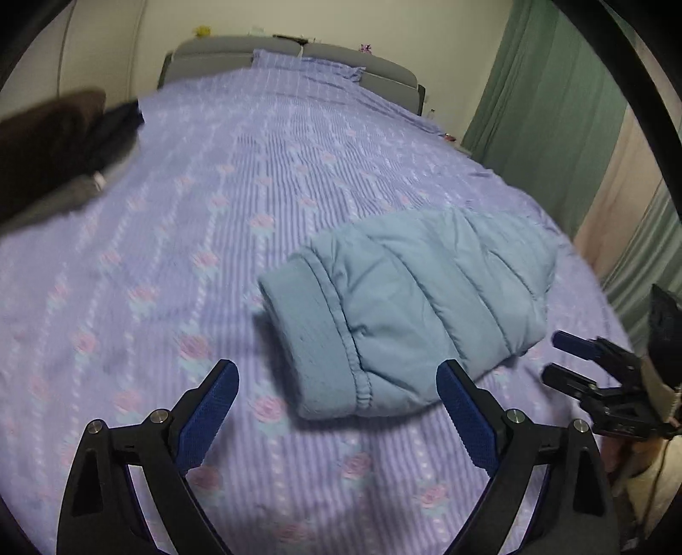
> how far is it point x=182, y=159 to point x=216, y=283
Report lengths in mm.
approx. 263 mm
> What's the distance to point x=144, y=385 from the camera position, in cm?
approx. 12.9 cm
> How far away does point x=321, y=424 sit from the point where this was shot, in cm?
approx. 15.4 cm
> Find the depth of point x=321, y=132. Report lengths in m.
approx. 0.523 m
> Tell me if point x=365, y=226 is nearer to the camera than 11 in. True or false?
true
